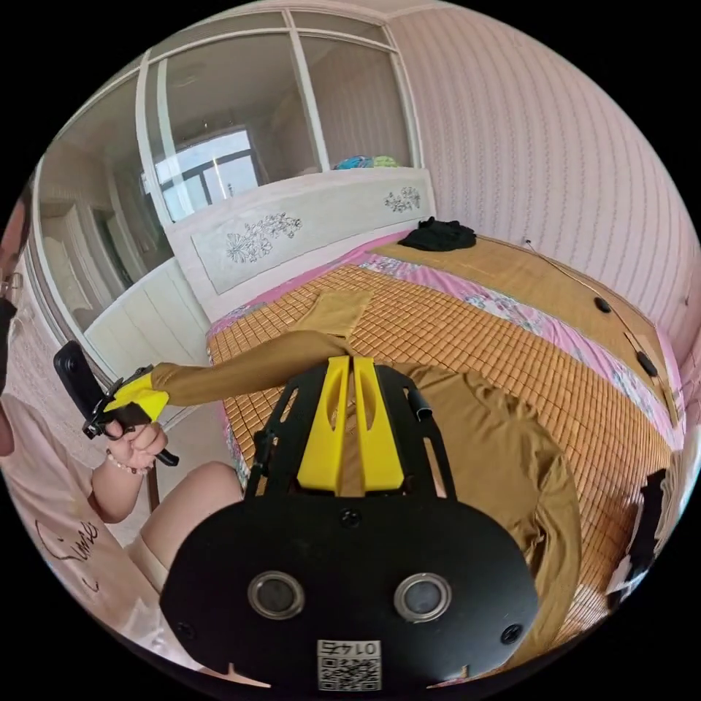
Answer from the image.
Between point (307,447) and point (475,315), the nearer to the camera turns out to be point (307,447).
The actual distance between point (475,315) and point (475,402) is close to 31.7cm.
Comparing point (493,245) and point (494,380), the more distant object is point (493,245).
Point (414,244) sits 104.5cm from the camera.
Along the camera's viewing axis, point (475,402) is 37.9cm out.
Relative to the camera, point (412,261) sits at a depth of 91.2cm.
